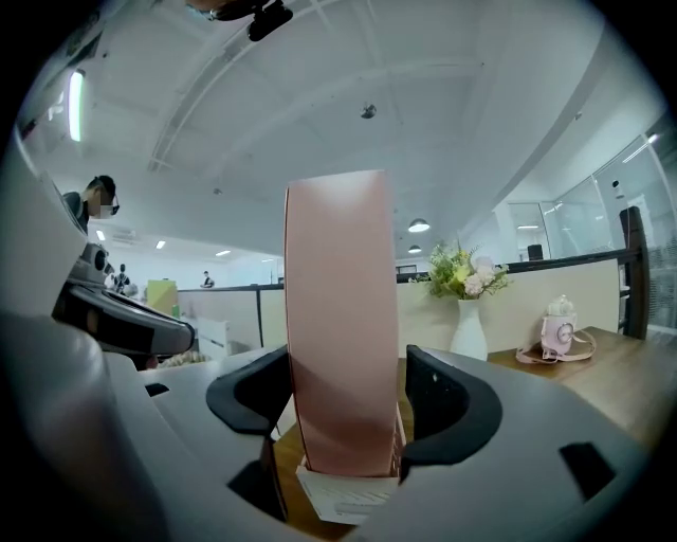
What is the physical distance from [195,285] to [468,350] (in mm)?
6675

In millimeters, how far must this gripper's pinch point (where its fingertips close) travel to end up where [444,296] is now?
459

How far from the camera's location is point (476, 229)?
317.7 cm

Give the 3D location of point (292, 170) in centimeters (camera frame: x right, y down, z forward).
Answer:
(-113.9, -217.3, 310.4)

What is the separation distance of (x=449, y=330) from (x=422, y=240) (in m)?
6.112

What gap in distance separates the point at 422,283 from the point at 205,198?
4.484 m

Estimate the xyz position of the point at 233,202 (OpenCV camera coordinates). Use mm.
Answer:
(-2807, -1695, 3399)

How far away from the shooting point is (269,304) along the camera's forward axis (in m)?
0.712

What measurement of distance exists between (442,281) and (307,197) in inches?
15.44

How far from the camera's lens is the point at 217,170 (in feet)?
8.530

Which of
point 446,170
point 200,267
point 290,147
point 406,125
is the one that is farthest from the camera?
point 200,267

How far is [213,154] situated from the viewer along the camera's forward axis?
7.096 feet

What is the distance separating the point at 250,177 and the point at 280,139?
4.260 ft

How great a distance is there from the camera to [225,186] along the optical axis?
10.242 feet

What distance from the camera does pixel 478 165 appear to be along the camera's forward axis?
6.818ft

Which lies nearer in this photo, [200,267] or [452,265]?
[452,265]

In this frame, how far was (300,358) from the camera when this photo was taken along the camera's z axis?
2.99 inches

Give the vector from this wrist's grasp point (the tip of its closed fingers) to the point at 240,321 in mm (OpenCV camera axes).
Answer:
(-589, 244, 696)

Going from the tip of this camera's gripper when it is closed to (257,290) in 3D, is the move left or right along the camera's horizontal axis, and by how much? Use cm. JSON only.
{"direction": "left", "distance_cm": 43.4}

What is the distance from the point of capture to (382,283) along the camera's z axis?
7.6 cm

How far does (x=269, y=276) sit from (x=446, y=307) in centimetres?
658.8

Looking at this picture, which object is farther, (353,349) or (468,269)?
(468,269)

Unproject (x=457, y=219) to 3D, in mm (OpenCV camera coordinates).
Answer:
(2931, -1298, 3545)

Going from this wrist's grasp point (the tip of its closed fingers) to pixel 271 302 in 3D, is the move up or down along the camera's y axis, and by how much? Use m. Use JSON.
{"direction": "down", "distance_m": 0.101}

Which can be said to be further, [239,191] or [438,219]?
[438,219]

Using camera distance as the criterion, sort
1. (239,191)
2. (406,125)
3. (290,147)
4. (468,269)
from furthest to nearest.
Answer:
(239,191) > (290,147) > (406,125) > (468,269)

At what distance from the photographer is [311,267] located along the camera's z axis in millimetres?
81
